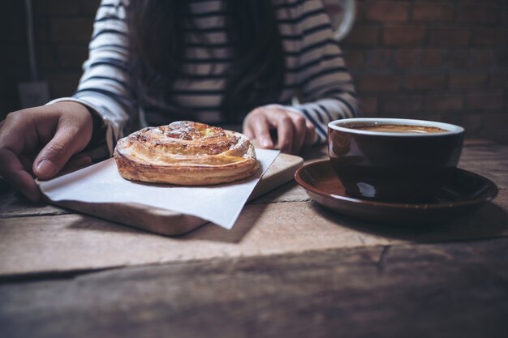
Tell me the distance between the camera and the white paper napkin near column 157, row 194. 39.2 cm
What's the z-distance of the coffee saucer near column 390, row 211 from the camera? 34.0 cm
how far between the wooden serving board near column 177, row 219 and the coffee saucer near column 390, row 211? 14.6 cm
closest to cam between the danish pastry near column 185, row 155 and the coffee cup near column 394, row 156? the coffee cup
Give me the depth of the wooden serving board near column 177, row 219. 34.7 cm
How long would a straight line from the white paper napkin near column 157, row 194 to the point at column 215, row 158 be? 6.8 cm
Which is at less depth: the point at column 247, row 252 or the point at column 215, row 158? the point at column 247, row 252
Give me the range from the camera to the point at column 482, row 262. 31.6 cm
